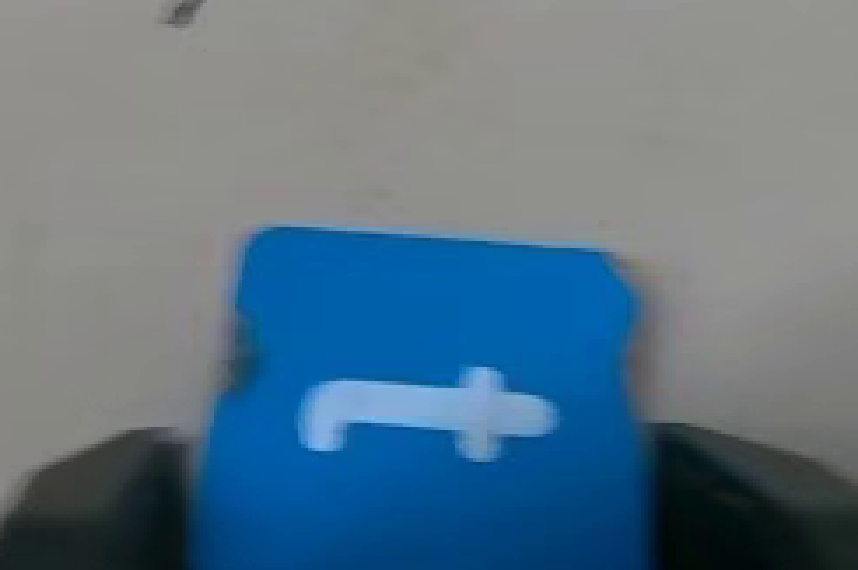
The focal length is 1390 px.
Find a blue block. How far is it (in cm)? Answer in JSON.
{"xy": [425, 445], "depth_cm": 9.5}
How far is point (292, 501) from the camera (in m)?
0.093
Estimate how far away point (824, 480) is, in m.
0.085
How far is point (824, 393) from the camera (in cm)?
10.9
